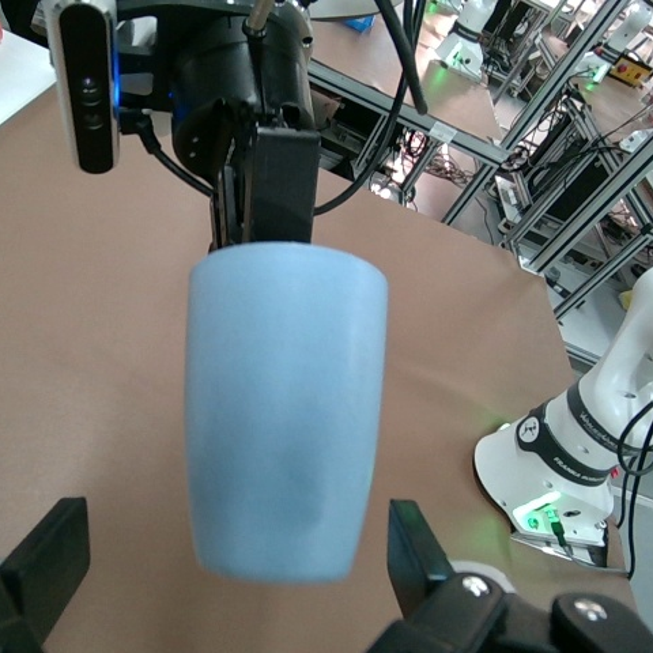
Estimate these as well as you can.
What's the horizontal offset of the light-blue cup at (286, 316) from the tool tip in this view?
1.7 cm to the right
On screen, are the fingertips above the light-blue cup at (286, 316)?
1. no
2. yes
1
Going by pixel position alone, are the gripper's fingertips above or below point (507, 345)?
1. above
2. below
2
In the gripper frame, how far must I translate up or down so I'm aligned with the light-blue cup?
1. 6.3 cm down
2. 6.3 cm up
2
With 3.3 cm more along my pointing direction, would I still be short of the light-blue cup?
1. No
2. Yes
2
